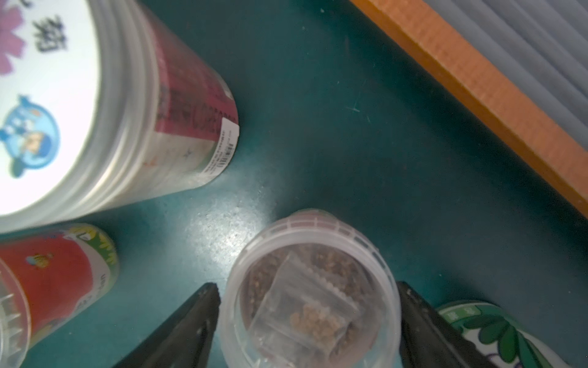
The 3D distance between pixel x=224, y=284 and the small seed container near x=310, y=292 comes to 9.5 cm.
The distance separating pixel x=222, y=15 and pixel x=505, y=236 is roughly 23.2 cm.
In camera coordinates, the small seed container near x=310, y=292 has a depth of 7.8 cm.
